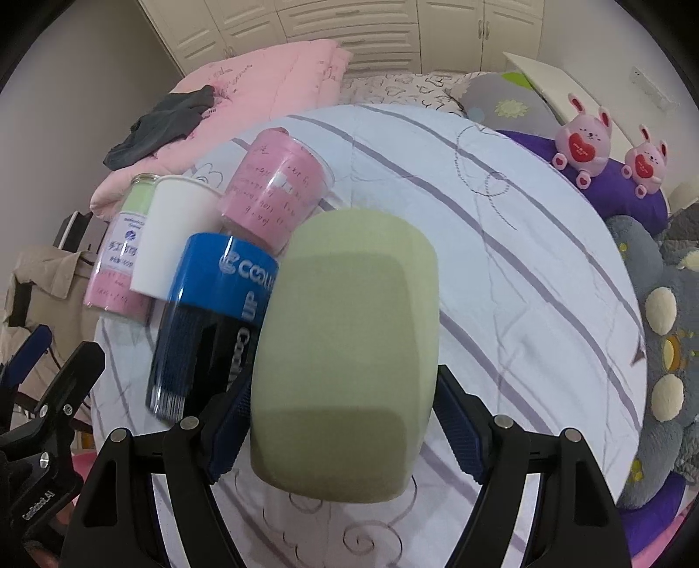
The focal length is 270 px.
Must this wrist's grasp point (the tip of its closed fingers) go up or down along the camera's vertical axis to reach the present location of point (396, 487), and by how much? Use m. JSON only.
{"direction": "down", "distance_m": 0.029}

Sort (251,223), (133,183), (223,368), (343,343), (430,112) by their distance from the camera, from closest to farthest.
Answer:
(343,343)
(223,368)
(251,223)
(133,183)
(430,112)

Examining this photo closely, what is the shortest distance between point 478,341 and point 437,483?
3.50 inches

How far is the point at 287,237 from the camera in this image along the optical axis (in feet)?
0.568

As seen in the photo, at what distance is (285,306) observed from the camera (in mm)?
97

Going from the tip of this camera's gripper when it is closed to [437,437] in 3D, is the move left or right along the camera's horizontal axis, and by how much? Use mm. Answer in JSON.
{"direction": "right", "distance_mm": 52}

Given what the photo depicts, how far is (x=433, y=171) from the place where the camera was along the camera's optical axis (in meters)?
0.195

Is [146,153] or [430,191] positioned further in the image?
[146,153]

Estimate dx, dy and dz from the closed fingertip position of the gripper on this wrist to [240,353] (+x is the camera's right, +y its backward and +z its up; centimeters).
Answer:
(-5.7, -0.6, 0.8)

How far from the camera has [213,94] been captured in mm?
684

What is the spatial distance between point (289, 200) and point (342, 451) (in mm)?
143

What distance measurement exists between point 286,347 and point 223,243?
79mm

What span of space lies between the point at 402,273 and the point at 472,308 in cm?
9.0

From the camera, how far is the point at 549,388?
0.415 feet

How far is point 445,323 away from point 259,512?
0.575ft

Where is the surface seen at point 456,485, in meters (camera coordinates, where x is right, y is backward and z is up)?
(0.065, -0.120, -0.108)

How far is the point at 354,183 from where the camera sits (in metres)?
0.204

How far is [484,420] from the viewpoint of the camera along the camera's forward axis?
0.072m

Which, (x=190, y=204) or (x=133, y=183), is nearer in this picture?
(x=190, y=204)

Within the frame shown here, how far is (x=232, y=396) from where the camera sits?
8.7 cm

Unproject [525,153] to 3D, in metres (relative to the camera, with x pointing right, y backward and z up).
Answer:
(0.174, -0.187, 0.141)

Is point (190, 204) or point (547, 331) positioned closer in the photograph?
point (547, 331)

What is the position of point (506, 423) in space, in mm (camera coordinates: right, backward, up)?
(51, -68, -39)

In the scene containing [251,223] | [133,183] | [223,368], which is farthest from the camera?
[133,183]

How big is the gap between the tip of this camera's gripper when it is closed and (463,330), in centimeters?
7.6

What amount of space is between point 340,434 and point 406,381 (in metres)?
0.027

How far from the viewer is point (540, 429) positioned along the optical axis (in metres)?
0.119
